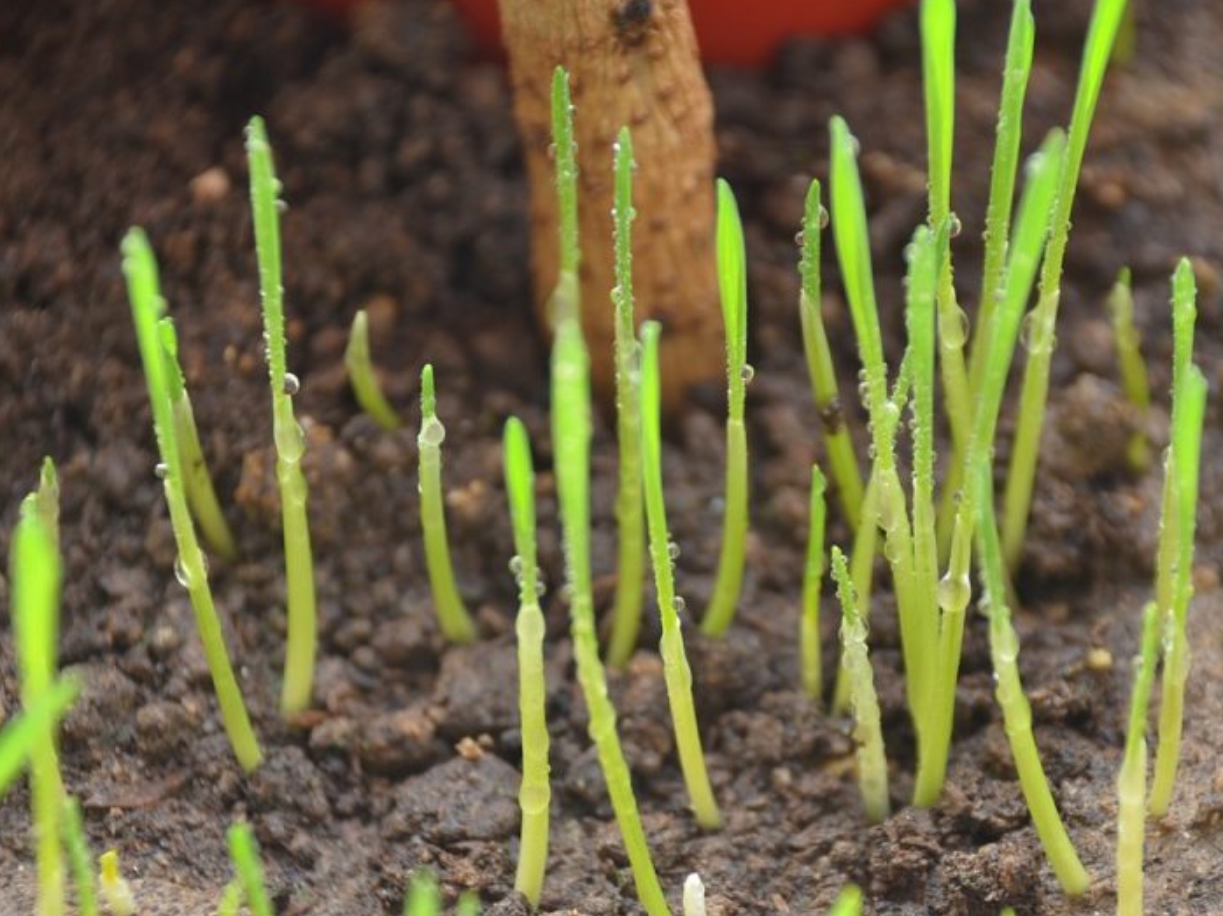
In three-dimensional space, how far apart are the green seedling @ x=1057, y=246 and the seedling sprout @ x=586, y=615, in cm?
6.9 centimeters or so.
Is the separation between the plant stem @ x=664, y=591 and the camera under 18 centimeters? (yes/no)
No.
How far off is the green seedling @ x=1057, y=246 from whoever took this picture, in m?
0.322 meters, roughly.
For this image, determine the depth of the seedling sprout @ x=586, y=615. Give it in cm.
Approximately 29.3 centimeters.
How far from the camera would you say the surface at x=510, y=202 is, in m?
The surface at x=510, y=202 sits about 0.399 meters away.
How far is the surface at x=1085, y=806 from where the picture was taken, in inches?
Approximately 13.4 inches.
